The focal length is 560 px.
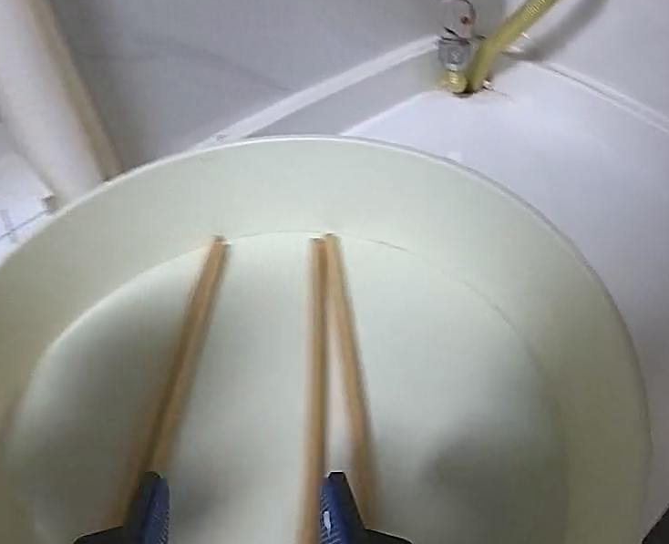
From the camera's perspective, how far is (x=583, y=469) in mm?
187

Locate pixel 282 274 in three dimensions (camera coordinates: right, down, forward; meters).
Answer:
(-0.027, 0.001, 0.288)

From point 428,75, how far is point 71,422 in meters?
0.384

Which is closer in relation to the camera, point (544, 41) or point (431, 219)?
point (431, 219)

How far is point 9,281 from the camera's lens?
0.245m

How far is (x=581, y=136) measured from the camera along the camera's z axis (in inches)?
15.98

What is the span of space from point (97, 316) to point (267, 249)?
9.9 cm

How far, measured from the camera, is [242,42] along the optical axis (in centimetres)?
34.7

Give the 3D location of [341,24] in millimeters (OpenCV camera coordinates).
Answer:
(11, -185, 390)

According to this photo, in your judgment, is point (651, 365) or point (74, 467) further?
point (651, 365)

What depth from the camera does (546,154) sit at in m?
0.394

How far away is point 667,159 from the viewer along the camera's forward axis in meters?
0.353

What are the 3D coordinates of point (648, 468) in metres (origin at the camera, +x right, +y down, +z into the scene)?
(0.097, 0.053, 0.142)

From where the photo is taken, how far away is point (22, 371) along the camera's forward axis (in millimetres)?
255

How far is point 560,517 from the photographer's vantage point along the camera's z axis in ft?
0.613

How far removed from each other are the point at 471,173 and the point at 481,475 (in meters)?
0.128

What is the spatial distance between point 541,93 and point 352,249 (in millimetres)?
248

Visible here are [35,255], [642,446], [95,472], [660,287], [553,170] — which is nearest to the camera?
[642,446]

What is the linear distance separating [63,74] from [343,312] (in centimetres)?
19.2

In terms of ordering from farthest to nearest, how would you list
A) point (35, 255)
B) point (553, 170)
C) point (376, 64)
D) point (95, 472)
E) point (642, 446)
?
1. point (376, 64)
2. point (553, 170)
3. point (35, 255)
4. point (95, 472)
5. point (642, 446)

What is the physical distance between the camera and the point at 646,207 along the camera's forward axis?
0.346 m

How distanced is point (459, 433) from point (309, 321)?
0.089 metres
